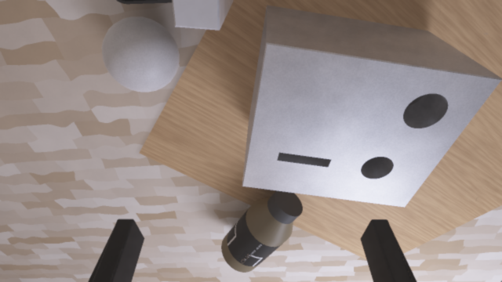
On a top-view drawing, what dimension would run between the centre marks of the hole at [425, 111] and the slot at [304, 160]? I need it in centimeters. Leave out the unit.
6

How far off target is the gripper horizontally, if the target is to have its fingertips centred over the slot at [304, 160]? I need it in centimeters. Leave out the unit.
3

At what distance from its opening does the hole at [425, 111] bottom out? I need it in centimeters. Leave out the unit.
2

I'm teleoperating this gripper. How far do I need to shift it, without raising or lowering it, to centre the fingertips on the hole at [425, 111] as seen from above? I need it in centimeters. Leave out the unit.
9

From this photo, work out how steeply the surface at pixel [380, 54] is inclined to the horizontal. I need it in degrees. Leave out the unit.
90

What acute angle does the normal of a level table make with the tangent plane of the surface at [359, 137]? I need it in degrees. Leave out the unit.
90

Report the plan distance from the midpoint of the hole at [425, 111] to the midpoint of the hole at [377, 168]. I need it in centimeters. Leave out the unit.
4

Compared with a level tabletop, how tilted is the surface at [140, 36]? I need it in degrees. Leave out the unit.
53

